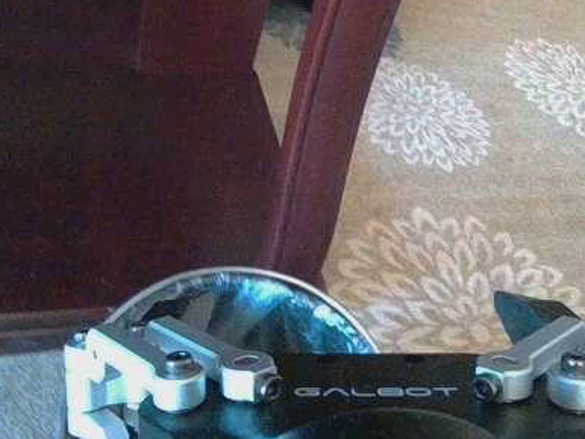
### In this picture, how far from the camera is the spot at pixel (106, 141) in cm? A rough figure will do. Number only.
77

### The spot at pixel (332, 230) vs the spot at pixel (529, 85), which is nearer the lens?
spot at pixel (332, 230)

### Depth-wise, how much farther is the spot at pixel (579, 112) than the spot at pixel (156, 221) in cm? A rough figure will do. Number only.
59

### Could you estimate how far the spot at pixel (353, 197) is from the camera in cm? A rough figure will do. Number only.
93

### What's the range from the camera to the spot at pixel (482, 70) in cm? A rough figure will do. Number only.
132

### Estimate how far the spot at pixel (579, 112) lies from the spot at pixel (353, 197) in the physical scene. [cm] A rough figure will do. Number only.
71

